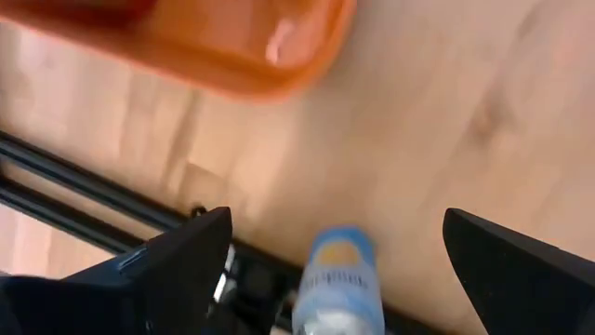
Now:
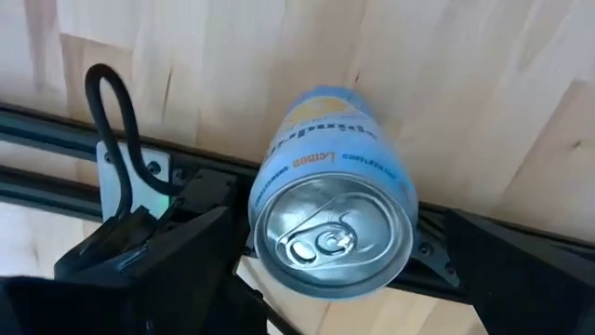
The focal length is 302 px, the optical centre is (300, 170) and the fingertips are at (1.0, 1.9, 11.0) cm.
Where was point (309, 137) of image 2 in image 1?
[334, 286]
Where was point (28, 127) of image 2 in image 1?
[148, 212]
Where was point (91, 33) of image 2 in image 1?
[205, 164]
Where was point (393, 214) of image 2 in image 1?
out of view
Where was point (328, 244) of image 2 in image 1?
out of view
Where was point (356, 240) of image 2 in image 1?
out of view
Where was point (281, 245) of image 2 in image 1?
out of view
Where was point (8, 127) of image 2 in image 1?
[135, 210]
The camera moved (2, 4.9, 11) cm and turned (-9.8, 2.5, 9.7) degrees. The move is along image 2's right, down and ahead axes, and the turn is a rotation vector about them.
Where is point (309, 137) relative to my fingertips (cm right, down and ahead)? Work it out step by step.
In image 1: (334, 286)
Lens distortion: small
Corrected for the turn = (334, 286) rotated by (9.8, -2.5, -9.7) degrees = (333, 224)
Parallax in y = 224 - 137 = 87 px
Pixels from centre = 224 - 170 = 54 px
Depth = (focal length × move down - pixels from centre × move ahead) / parallax = (302 × 4.9 - 54 × 11) / 87 = (1479.8 - 594) / 87 = 885.8 / 87 = 10.2 cm
Right of the camera = (x - centre x) × depth / focal length = (309 - 300) × 10.2 / 302 = 0.3 cm
Down from the camera = (y - centre y) × depth / focal length = (137 - 170) × 10.2 / 302 = -1.1 cm
Offset = (right, down, depth) - fingertips = (0.3, -1.1, 10.2) - (1.0, 1.9, 11.0) = (-0.7, -3.0, -0.8) cm
Between the fingers? no
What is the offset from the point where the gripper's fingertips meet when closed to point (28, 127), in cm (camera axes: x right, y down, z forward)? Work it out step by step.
In image 1: (148, 212)
Lens distortion: small
Corrected for the turn = (148, 212) rotated by (9.8, -2.5, -9.7) degrees = (139, 187)
Parallax in x = 139 - 28 = 111 px
Pixels from centre = 139 - 300 = -161 px
Depth = (focal length × move right - pixels from centre × move ahead) / parallax = (302 × 2 - (-161) × 11) / 111 = (604 - (-1771)) / 111 = 2375 / 111 = 21.4 cm
Right of the camera ≈ -19.5 cm
Down from the camera ≈ -3.1 cm
Offset = (right, down, depth) - fingertips = (-19.5, -3.1, 21.4) - (1.0, 1.9, 11.0) = (-20.5, -5.0, 10.4) cm
Between the fingers? no
